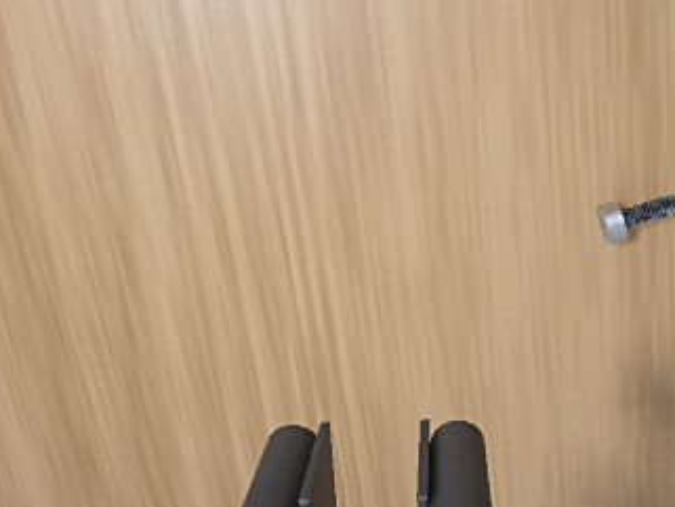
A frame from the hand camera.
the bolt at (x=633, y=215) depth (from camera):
23.2cm
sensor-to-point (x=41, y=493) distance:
32.3cm
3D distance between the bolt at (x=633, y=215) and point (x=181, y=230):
17.2cm
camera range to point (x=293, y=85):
24.4cm
